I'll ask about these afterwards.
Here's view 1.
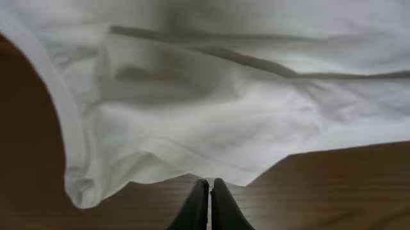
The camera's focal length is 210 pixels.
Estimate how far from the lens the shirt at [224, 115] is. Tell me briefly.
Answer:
7.7 in from the camera.
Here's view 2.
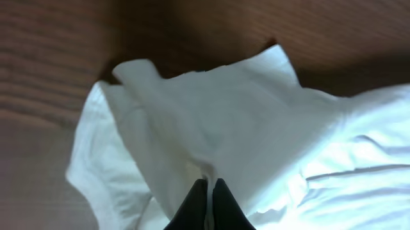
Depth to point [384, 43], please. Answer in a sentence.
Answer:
The depth is 10.2 in.
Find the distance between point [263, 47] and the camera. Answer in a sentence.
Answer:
I'd say 8.3 in.
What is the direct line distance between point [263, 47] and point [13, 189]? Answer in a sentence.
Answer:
That's roughly 10.1 in.
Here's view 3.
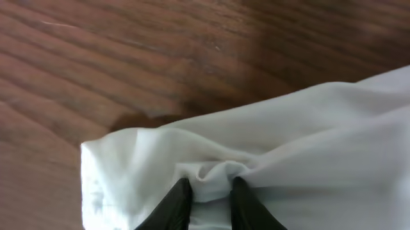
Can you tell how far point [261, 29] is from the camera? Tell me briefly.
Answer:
Roughly 4.0 in.
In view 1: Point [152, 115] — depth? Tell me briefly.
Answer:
Somewhere near 7.6 in.
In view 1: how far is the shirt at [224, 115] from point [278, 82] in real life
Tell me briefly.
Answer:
2.3 in
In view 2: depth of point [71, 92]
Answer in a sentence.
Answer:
Point [71, 92] sits about 6.6 in away.
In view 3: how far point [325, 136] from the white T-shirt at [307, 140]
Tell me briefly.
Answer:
Approximately 0.3 in.
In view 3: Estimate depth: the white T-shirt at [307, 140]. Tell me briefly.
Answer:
Estimated at 3.9 in.
